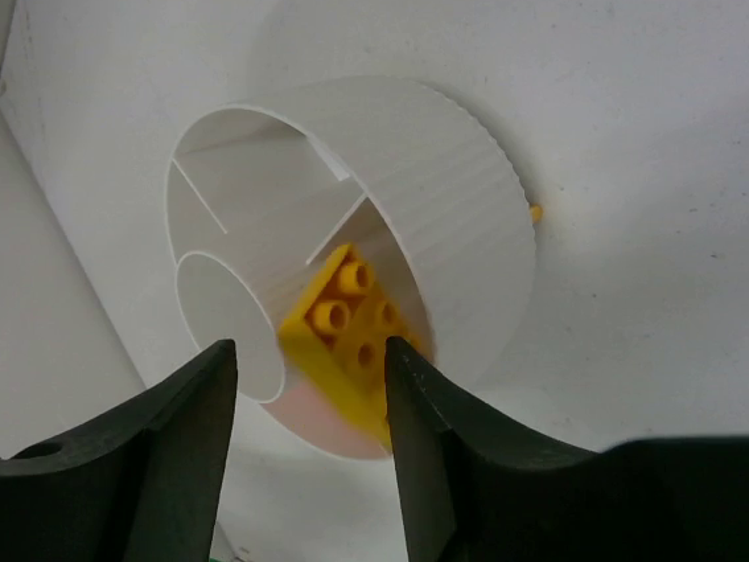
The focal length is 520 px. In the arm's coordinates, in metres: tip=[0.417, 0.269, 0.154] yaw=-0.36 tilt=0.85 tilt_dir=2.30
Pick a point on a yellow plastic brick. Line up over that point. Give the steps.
Yellow plastic brick: pixel (336, 329)
Spot straight below the gripper: (310, 347)
Error right in the image ≈ 0.010 m
Error up in the image ≈ 0.010 m
Image right, in the arm's axes = (cos(yaw), sin(yaw)) = (cos(-0.36), sin(-0.36)) = (0.936, -0.352)
Image up, in the arm's axes = (-sin(yaw), cos(yaw)) = (0.352, 0.936)
Move = error right * image right + error up * image up = 0.010 * (0.936, -0.352) + 0.010 * (0.352, 0.936) = (0.013, 0.006) m
Target = tip + move = (0.417, 0.269) + (0.013, 0.006) = (0.430, 0.275) m
Distance to move = sqrt(0.013^2 + 0.006^2) = 0.014 m
Lined up already (within 0.02 m)? 0.014 < 0.02, so yes
